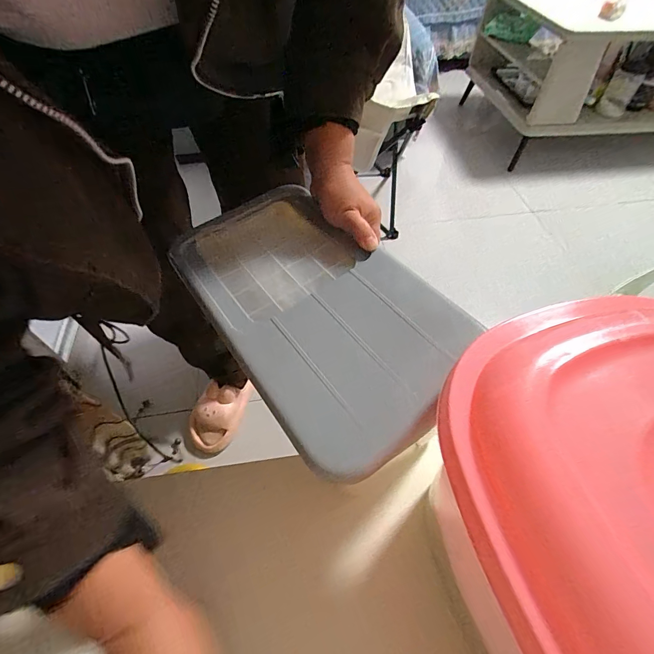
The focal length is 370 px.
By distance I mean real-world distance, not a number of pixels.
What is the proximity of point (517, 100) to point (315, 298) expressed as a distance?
1.721m

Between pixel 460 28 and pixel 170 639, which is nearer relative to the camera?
pixel 170 639

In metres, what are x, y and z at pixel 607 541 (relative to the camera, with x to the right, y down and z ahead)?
(0.130, 0.100, 0.171)

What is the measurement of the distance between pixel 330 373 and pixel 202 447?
2.118 feet

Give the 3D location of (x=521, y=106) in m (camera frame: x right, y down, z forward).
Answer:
(0.798, -0.904, 1.507)

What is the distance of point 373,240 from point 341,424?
198 millimetres

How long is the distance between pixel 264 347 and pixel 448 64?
245.3cm

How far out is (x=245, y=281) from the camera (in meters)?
0.390

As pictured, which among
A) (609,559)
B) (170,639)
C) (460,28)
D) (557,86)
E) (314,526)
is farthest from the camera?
(460,28)

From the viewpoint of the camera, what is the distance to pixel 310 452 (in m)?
0.267

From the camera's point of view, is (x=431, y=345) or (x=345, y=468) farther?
(x=431, y=345)

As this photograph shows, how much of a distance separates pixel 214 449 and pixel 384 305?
654 millimetres

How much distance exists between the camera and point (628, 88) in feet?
4.785

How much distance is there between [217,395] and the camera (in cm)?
84.7

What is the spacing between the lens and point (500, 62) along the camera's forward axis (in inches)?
63.90

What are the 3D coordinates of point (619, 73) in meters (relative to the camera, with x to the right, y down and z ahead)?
(1.190, -1.033, 1.498)

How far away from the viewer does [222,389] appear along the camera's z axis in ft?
2.762

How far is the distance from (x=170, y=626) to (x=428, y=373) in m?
0.260

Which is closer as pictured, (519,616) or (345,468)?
(519,616)

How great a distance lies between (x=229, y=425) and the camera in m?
0.829

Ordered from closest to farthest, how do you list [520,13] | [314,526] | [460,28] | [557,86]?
[314,526], [557,86], [520,13], [460,28]

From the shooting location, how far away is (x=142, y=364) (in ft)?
2.973

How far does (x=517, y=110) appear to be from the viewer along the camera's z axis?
1552mm
